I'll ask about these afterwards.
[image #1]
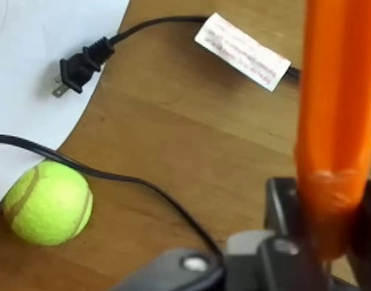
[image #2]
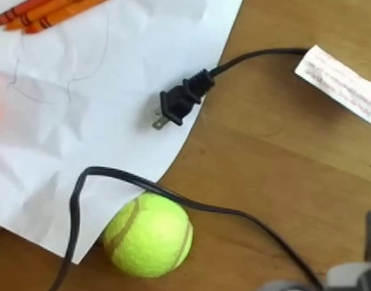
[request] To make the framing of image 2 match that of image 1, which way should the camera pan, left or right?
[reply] right
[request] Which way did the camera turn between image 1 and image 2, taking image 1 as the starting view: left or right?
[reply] left
